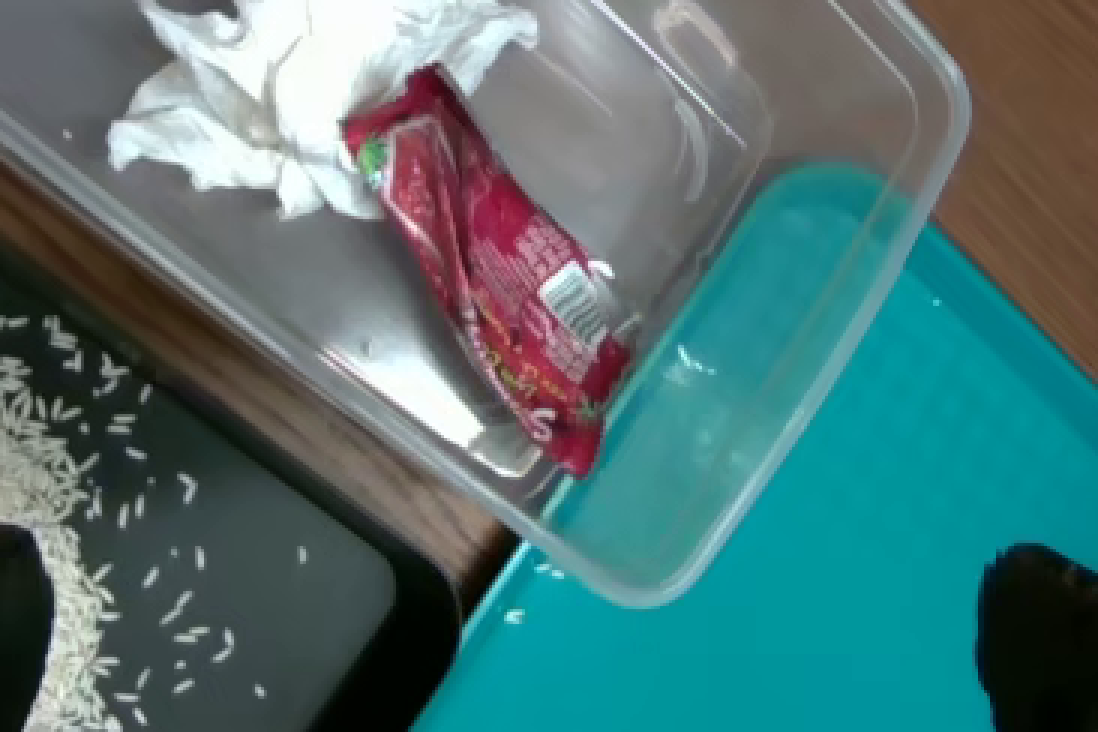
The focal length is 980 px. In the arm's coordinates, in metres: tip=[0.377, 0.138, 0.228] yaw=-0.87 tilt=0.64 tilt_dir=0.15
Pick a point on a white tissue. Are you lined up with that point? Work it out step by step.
White tissue: pixel (346, 19)
Spot straight below the gripper: (251, 396)
Error right in the image ≈ 0.018 m
Error up in the image ≈ 0.109 m
Image right, in the arm's axes = (cos(yaw), sin(yaw)) = (cos(-0.87), sin(-0.87)) = (0.645, -0.764)
Image up, in the arm's axes = (-sin(yaw), cos(yaw)) = (0.764, 0.645)
Move = error right * image right + error up * image up = 0.018 * (0.645, -0.764) + 0.109 * (0.764, 0.645) = (0.095, 0.057) m
New position = tip + move = (0.377, 0.138) + (0.095, 0.057) = (0.472, 0.195) m
Distance to move = sqrt(0.095^2 + 0.057^2) = 0.111 m
Lined up (within 0.02 m)? 0.111 >= 0.02, so no
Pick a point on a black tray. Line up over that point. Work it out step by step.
Black tray: pixel (346, 619)
Spot straight below the gripper: (251, 396)
Error right in the image ≈ 0.032 m
Error up in the image ≈ -0.073 m
Image right, in the arm's axes = (cos(yaw), sin(yaw)) = (cos(-0.87), sin(-0.87)) = (0.645, -0.764)
Image up, in the arm's axes = (-sin(yaw), cos(yaw)) = (0.764, 0.645)
Move = error right * image right + error up * image up = 0.032 * (0.645, -0.764) + (-0.073) * (0.764, 0.645) = (-0.035, -0.072) m
New position = tip + move = (0.377, 0.138) + (-0.035, -0.072) = (0.342, 0.066) m
Distance to move = sqrt((-0.035)^2 + (-0.072)^2) = 0.080 m
Already lined up (within 0.02 m)? 0.080 >= 0.02, so no
